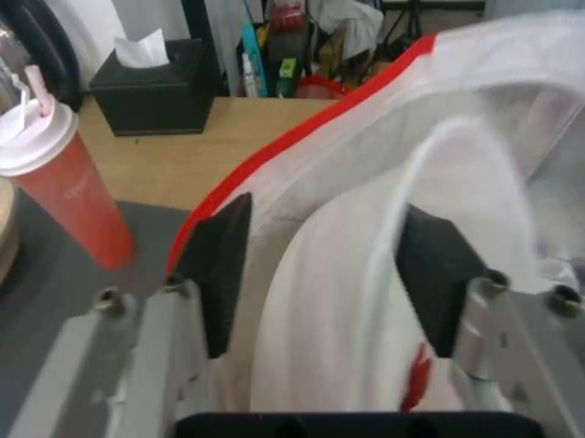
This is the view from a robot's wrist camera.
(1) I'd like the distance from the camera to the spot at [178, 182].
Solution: Somewhere near 53.9 cm.
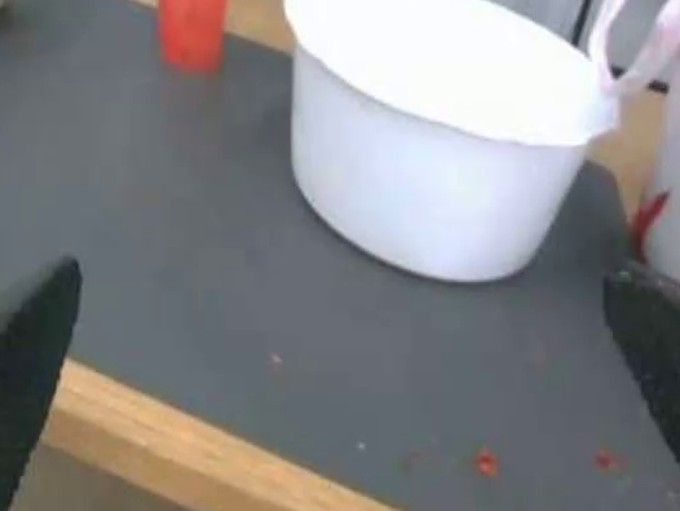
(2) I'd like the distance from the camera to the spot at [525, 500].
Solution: Somewhere near 29.3 cm.
